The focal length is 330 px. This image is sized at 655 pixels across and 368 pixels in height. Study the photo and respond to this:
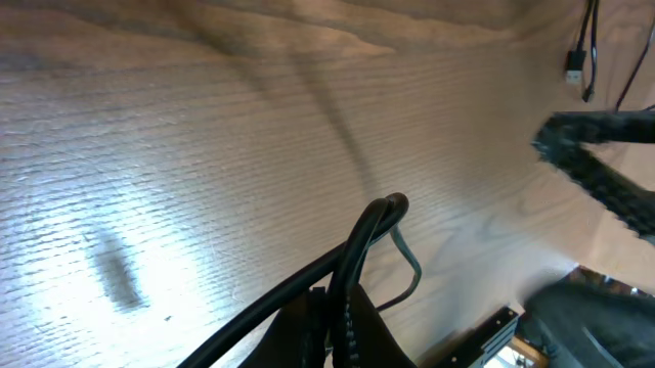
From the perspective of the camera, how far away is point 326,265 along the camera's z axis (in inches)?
3.49

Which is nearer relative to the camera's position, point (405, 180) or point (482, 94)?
point (405, 180)

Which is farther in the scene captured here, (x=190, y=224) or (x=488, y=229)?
(x=488, y=229)

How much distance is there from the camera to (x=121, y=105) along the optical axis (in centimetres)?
14.1

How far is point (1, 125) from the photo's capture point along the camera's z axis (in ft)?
0.398

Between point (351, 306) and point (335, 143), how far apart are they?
0.148 meters

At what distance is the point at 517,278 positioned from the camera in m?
0.515

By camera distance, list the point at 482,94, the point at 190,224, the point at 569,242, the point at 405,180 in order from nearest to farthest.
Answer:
the point at 190,224, the point at 405,180, the point at 482,94, the point at 569,242

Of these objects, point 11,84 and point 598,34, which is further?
point 598,34

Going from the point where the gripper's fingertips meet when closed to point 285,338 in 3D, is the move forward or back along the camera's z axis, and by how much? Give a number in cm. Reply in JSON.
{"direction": "back", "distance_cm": 3.2}

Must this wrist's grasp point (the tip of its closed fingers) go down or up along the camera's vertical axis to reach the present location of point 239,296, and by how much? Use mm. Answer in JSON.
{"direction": "down", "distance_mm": 39}

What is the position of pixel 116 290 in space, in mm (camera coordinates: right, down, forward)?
(-108, 54, 166)

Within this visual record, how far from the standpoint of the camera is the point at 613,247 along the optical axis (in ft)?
2.280

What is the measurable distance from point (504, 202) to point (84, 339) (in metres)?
0.405

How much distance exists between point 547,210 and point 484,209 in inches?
7.47

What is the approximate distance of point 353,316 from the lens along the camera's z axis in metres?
0.073

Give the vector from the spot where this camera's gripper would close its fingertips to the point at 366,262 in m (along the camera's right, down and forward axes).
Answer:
(0.032, 0.031, 0.182)

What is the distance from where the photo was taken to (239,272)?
20.6 cm

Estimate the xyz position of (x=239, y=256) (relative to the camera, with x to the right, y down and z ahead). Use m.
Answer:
(-0.055, 0.044, 0.202)

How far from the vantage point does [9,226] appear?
0.435 feet

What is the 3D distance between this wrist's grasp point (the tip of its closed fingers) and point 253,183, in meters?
0.110

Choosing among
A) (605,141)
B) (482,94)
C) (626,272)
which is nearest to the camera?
(605,141)

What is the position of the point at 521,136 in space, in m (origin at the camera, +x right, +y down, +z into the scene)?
(0.210, -0.053, 0.362)

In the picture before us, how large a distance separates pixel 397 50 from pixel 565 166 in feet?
0.427

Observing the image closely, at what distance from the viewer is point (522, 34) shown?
0.296 meters

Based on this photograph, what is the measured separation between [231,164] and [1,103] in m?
0.091

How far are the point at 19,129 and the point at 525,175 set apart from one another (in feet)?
1.477
